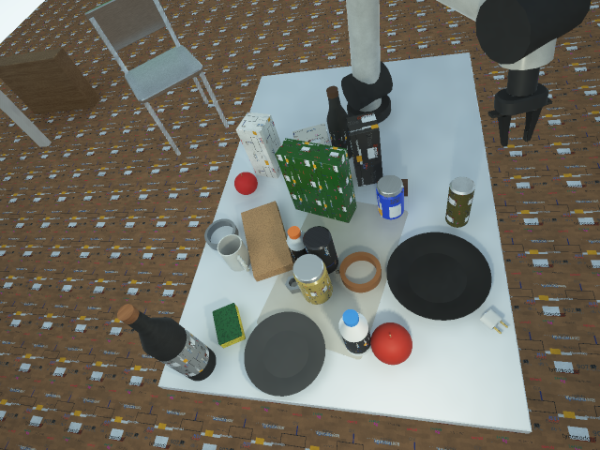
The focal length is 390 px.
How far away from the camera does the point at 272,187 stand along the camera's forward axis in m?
1.166

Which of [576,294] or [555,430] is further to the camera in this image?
[576,294]

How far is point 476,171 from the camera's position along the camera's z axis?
103.3cm

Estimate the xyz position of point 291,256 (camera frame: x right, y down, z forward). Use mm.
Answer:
(-22, 79, 974)

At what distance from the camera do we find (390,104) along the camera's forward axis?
1.217m

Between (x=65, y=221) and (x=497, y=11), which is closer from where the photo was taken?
(x=497, y=11)

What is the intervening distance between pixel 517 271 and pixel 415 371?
3.688 ft

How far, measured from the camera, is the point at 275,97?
1.428 meters

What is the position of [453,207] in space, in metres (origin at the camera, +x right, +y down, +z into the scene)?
(0.353, -0.040, 0.892)

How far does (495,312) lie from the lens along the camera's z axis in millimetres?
794

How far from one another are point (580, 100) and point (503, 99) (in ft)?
6.294

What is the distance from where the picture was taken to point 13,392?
6.120 feet

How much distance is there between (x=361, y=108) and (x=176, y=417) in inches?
56.26

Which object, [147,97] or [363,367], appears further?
[147,97]

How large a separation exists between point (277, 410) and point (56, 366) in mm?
1153

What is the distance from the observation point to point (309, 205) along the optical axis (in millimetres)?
1045

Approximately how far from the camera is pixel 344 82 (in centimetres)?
117.6
